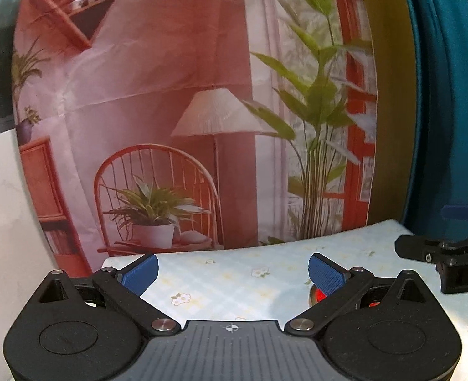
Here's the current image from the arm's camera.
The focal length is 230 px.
Input: Is point (168, 123) less than 1 m away from where the picture was taken?
Output: yes
Input: Depth to the floral-clothed bench @ (237, 280), please. Tell me briefly.
Output: It's 0.510 m away.
Input: What's the z-distance of point (410, 107) from the camera? Tell me briefly.
Output: Roughly 0.568 m from the viewpoint.
Input: For point (368, 360) and point (344, 300), whose distance to the camera is larger? Tell me briefly.
Output: Point (344, 300) is the farther one.
Input: Is point (180, 242) located more distant from the camera compared to point (282, 312)?
Output: yes
Input: Now find how far point (180, 242) is from point (168, 123). Tell me briefly.
Output: About 0.353 m, straight-line.
Input: Could you tell me how far apart the floral-clothed bench @ (237, 280) and point (282, 312) really are? Tell me briefly.
Output: ~0.141 m
